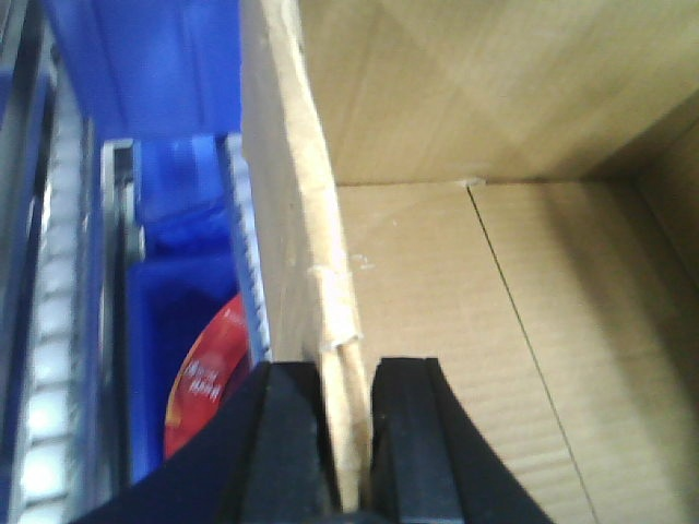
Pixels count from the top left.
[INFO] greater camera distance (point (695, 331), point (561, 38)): Point (695, 331).
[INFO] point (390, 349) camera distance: 31.2cm.
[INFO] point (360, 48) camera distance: 25.6cm.
